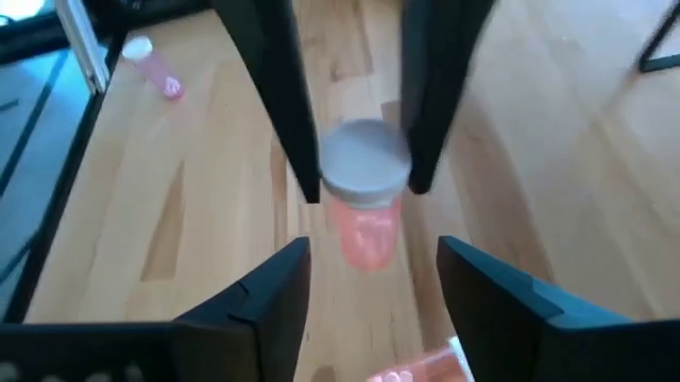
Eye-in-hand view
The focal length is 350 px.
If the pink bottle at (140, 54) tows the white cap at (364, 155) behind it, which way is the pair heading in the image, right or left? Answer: left
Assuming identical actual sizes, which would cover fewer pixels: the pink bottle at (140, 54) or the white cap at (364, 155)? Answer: the pink bottle
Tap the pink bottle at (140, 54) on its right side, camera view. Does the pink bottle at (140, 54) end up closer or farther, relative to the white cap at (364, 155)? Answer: farther
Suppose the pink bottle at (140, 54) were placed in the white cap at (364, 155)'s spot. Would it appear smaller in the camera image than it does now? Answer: no
